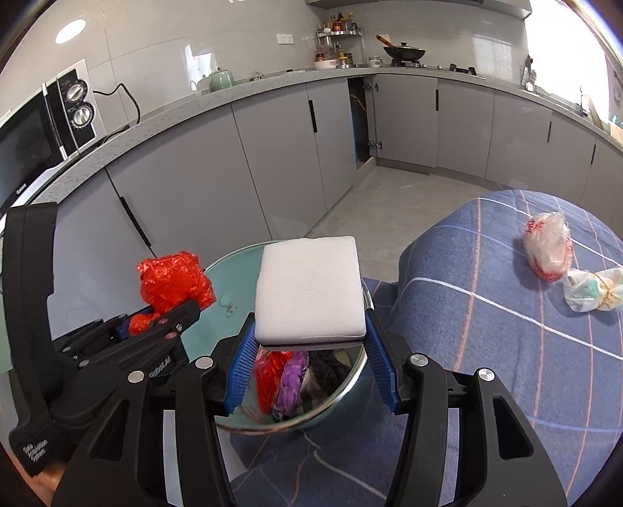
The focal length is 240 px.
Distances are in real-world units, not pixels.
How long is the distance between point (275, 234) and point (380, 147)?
1.195 meters

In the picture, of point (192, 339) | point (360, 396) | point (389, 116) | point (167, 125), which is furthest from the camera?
point (389, 116)

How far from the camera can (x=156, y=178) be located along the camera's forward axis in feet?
1.552

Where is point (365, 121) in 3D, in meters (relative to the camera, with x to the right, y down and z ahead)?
(0.434, -1.001, 1.561)

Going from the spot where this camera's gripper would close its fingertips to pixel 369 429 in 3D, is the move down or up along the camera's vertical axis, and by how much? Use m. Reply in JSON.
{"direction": "down", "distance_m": 0.082}

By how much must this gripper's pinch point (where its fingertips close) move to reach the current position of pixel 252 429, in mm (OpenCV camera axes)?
(-42, 93, 14)

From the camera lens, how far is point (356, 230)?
122.8 centimetres

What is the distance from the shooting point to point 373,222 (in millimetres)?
1253

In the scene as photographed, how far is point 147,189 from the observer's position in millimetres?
463

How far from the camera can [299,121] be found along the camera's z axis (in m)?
0.838

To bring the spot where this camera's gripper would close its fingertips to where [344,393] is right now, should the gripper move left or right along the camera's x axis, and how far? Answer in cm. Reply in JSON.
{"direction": "right", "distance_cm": 2.6}

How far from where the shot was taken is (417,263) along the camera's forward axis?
226 mm

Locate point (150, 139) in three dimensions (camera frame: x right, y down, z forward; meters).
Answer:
(-0.364, -0.270, 0.421)

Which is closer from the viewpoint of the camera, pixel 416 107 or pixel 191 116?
pixel 191 116

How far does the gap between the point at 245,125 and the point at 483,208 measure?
664mm

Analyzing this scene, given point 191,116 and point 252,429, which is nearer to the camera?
point 252,429

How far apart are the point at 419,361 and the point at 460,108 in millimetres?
1677

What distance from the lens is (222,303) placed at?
313mm

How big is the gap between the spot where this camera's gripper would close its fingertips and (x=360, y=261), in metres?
0.976

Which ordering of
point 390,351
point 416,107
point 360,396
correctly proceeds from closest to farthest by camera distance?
1. point 390,351
2. point 360,396
3. point 416,107

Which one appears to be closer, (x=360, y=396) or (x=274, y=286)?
(x=274, y=286)

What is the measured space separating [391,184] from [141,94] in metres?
1.572

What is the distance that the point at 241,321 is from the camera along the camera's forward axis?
344mm

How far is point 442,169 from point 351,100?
2.690 feet

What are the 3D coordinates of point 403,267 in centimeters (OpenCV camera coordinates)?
(11.4, 1.4, 26.8)

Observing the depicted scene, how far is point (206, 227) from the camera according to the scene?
0.655m

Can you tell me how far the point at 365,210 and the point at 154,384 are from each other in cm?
137.4
